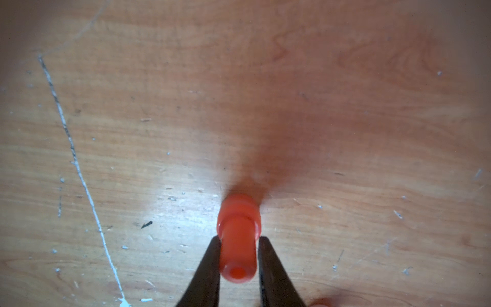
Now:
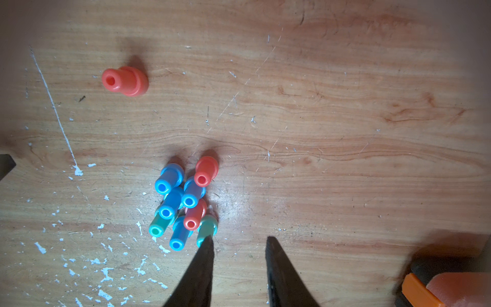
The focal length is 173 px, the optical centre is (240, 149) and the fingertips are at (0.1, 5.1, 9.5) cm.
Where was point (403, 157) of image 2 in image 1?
out of view
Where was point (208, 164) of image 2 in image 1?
out of view
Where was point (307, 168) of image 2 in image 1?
out of view
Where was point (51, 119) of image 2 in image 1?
[93, 245]
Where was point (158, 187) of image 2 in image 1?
out of view
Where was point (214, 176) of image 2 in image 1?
out of view
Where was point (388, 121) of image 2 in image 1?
out of view
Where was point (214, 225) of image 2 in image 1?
out of view
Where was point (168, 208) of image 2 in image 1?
out of view
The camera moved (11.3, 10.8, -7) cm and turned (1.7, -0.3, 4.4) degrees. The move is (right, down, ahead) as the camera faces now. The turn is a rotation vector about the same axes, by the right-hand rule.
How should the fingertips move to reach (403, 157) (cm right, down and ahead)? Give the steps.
Match in image 1: out of view, so can't triangulate
Depth ≈ 20.4 cm
Right of the camera = (x - centre x) · depth / focal length = (403 - 240) · 20.4 / 173 = 19.2 cm
Down from the camera = (y - centre y) · depth / focal length = (157 - 149) · 20.4 / 173 = 0.9 cm
Offset = (right, down, depth) - fingertips = (19.2, 0.9, 20.4) - (0.1, 5.1, 9.5) = (19.1, -4.2, 10.9) cm
Between the fingers? no
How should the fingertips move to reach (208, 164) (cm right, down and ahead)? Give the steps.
Match in image 1: out of view, so can't triangulate
Depth ≈ 18.8 cm
Right of the camera = (x - centre x) · depth / focal length = (208 - 240) · 18.8 / 173 = -3.5 cm
Down from the camera = (y - centre y) · depth / focal length = (164 - 149) · 18.8 / 173 = 1.6 cm
Offset = (right, down, depth) - fingertips = (-3.5, 1.6, 18.8) - (0.1, 5.1, 9.5) = (-3.6, -3.5, 9.3) cm
Between the fingers? no
